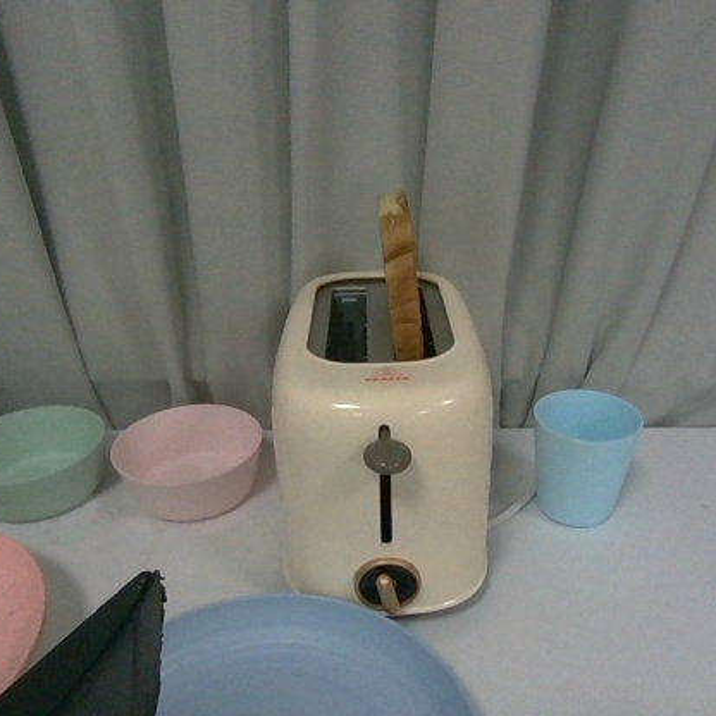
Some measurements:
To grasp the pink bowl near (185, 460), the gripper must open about 111mm.
